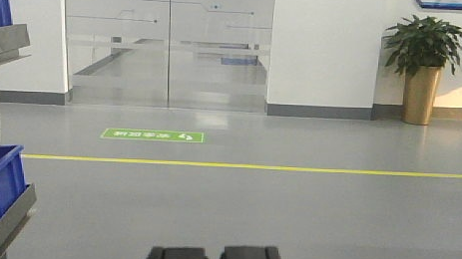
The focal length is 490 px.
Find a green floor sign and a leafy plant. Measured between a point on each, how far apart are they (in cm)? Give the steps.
Green floor sign: pixel (133, 134), depth ~ 360.5 cm
Leafy plant: pixel (428, 41), depth ~ 403.7 cm
Offset across the image ~ 248.8 cm
Depth offset = 403.7 - 360.5 = 43.2 cm
Straight-line distance = sqrt(offset across the image**2 + depth offset**2) = sqrt(248.8**2 + 43.2**2) = 252.5 cm
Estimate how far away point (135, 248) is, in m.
2.006
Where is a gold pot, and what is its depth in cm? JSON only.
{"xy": [421, 86], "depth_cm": 427.7}
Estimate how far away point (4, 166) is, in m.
1.458
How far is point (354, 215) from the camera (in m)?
2.429
